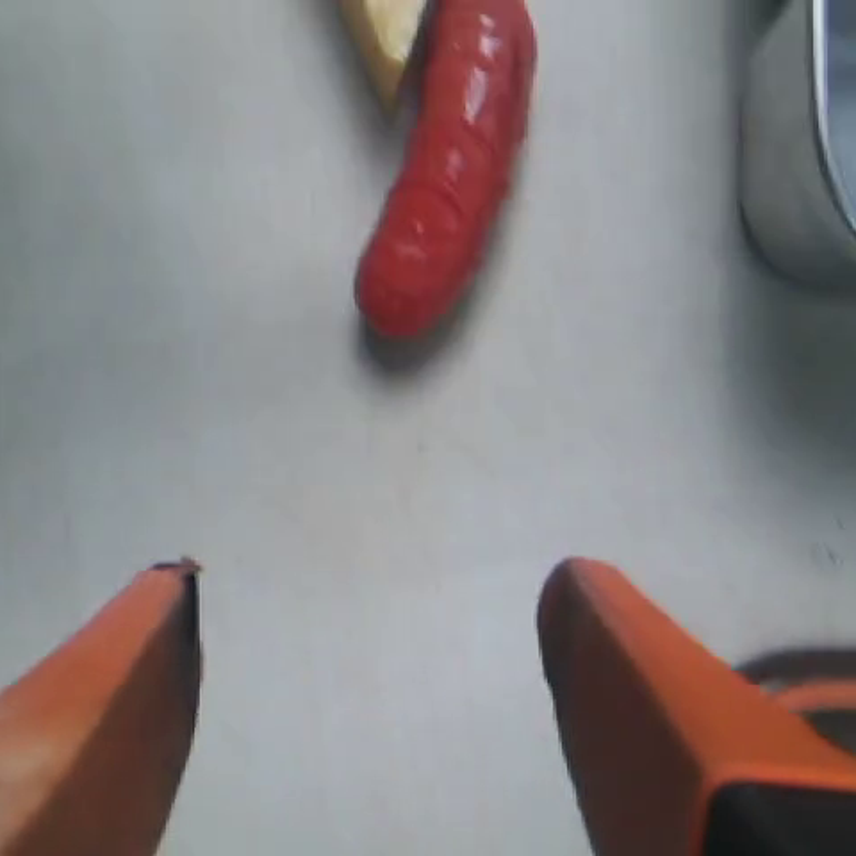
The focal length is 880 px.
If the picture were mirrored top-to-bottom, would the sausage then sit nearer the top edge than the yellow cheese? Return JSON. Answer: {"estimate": "yes"}
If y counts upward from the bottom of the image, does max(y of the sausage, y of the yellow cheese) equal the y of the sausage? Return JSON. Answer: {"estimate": "no"}
